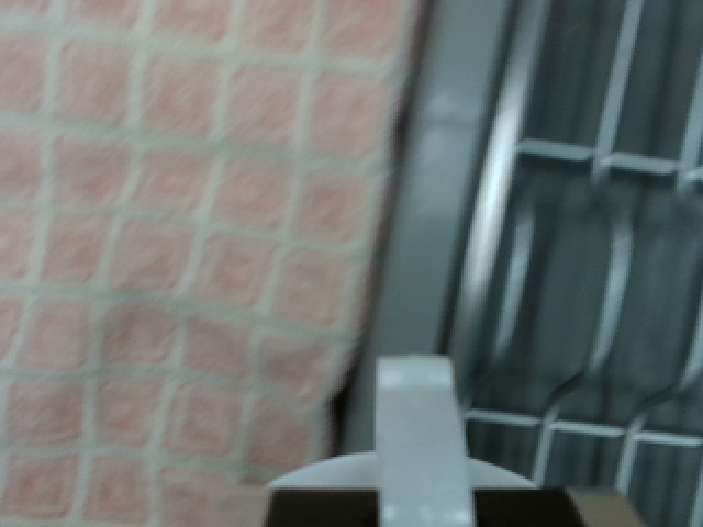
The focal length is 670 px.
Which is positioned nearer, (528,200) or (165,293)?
(165,293)

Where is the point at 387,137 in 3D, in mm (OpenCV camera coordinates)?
(6, -32, 171)

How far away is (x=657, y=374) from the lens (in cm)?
25.8

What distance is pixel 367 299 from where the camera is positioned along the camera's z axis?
17.5 centimetres

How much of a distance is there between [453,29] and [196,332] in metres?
0.103

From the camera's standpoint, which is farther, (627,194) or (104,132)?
(627,194)

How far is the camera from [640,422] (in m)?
0.256

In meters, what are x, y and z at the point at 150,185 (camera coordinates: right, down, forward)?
(-0.057, -0.021, 0.180)

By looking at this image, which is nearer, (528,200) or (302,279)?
(302,279)

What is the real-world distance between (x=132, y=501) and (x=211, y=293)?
0.062m

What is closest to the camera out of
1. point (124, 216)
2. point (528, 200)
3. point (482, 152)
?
point (482, 152)

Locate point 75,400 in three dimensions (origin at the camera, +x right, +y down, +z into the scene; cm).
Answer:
(-7.9, 3.8, 18.6)

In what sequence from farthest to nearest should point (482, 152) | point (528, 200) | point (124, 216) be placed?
point (528, 200), point (124, 216), point (482, 152)

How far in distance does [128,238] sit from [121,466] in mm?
64

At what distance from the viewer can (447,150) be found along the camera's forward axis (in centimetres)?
16.0

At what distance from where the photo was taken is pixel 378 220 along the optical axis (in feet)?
0.570

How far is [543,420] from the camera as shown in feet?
0.830

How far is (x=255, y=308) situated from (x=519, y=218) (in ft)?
0.386

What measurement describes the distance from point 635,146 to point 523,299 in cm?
7.1

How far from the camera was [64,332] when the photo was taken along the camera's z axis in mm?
181

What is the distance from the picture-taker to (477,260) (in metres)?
0.162

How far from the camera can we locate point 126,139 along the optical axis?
0.585 ft

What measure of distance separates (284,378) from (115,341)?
47 mm
